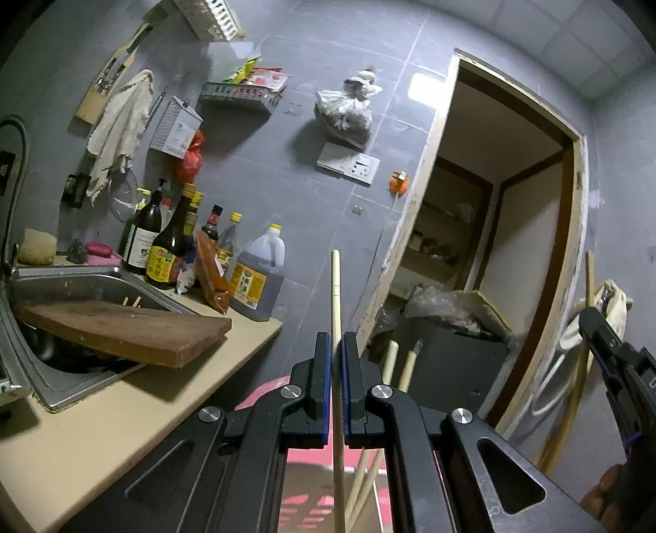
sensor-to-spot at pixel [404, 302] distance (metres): 1.93
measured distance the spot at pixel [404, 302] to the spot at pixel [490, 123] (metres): 1.47
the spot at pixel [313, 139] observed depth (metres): 0.74
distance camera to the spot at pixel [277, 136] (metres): 0.75
